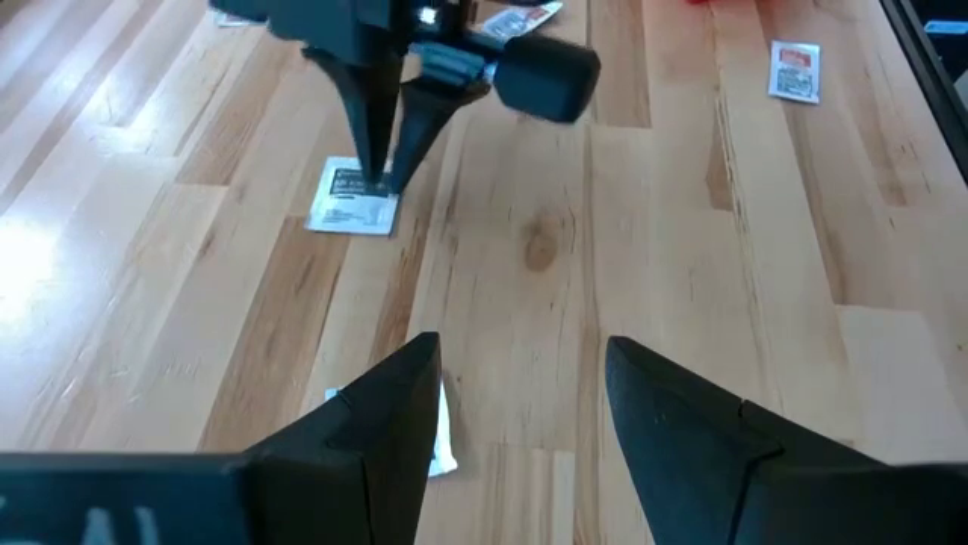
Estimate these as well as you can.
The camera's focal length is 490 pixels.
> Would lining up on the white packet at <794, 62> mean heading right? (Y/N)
Y
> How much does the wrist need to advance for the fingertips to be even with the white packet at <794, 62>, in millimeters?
287 mm
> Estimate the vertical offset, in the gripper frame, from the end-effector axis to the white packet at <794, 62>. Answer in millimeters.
81 mm up
